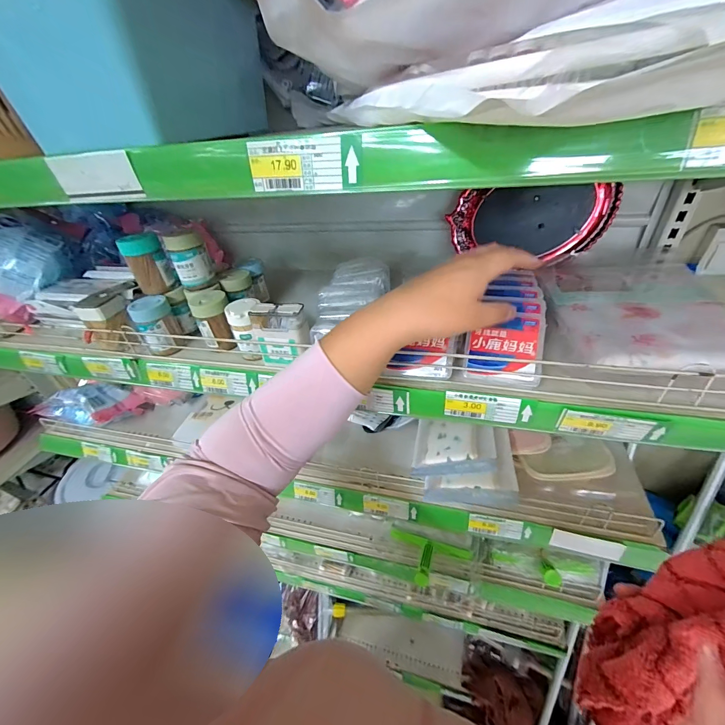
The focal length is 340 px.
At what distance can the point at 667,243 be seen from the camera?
21.16 inches

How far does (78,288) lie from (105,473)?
0.95m

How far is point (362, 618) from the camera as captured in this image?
117.5 centimetres

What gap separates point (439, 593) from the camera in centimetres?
84.0

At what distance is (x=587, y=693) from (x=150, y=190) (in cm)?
56.7

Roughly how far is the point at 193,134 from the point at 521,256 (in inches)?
13.95

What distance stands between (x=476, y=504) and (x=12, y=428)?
1.63 m

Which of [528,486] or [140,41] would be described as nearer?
[140,41]

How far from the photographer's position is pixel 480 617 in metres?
0.81

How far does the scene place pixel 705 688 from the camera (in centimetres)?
24.6

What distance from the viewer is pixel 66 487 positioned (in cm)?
122.3

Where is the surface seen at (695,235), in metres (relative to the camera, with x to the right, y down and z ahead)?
(0.578, -0.221, 0.582)

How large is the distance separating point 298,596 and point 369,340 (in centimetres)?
114.3

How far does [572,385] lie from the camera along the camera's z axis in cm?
38.3

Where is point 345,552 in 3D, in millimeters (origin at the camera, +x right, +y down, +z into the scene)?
(-37, 411, 725)

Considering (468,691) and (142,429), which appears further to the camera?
(468,691)

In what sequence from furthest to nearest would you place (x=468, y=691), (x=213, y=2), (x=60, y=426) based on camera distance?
(x=468, y=691), (x=60, y=426), (x=213, y=2)

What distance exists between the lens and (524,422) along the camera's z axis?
1.222 feet

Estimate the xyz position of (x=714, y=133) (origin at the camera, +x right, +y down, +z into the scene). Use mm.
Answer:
(210, -136, 200)

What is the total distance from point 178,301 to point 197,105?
26.7 centimetres

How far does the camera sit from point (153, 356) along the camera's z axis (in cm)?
49.8

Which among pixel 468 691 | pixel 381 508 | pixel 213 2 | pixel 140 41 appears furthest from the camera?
pixel 468 691

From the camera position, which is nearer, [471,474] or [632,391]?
[632,391]
